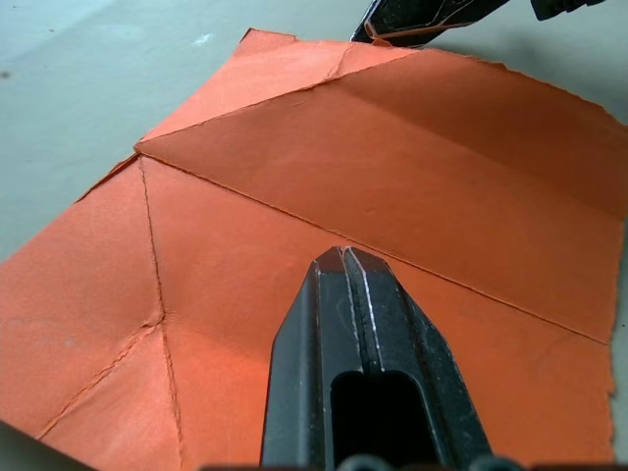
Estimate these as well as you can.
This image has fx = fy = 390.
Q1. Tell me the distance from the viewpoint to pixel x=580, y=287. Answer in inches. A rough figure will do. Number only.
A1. 4

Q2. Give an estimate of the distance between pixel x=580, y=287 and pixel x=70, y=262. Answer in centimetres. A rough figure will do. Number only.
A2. 14

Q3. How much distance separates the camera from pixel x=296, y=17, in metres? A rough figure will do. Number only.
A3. 0.17

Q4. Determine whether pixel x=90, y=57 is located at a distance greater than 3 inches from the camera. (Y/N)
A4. Y

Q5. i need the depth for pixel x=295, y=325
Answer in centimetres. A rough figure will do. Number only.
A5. 7

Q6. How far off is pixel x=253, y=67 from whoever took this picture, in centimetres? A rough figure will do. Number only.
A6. 15

